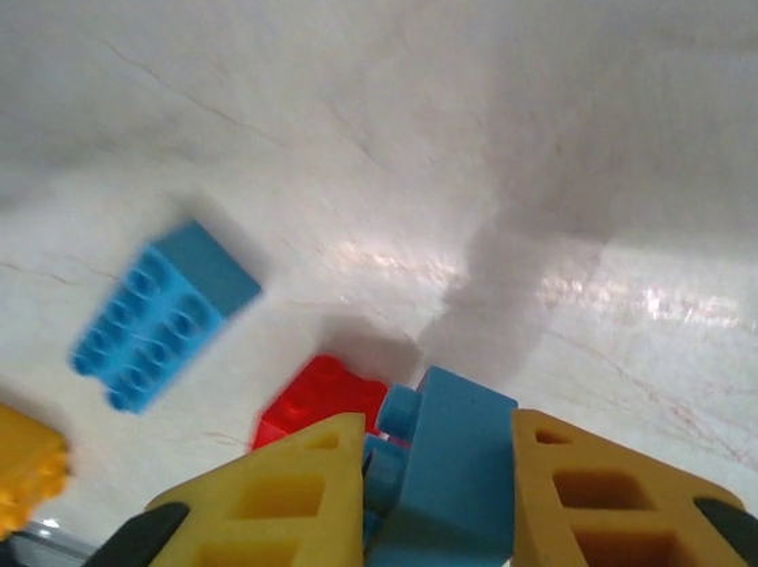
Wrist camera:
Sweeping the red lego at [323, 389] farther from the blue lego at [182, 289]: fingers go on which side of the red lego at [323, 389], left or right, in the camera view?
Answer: left
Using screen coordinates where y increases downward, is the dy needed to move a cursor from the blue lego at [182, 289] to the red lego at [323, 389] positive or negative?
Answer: positive
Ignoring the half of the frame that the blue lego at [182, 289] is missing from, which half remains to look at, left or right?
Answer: left
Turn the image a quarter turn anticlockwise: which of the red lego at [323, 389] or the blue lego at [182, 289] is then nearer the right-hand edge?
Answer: the red lego
